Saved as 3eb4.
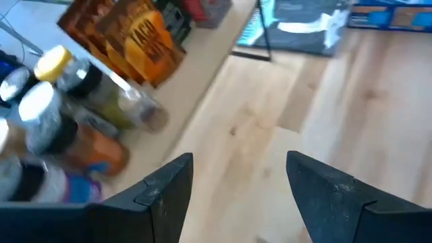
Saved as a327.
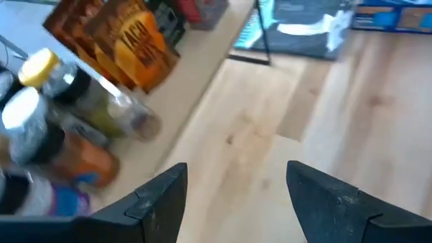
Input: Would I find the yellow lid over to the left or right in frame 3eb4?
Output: Left
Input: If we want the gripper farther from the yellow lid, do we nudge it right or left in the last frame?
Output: Right
